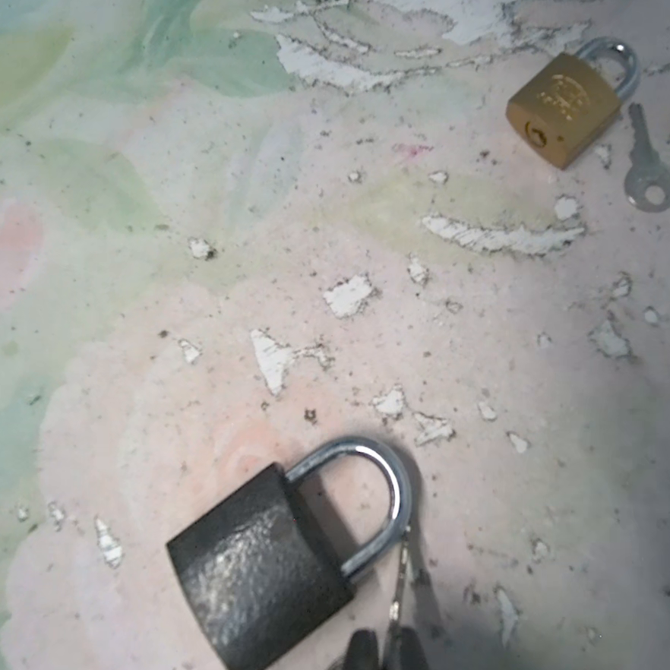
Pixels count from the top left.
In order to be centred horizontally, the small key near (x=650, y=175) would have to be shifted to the left.
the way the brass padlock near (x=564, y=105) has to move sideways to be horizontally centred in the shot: left.
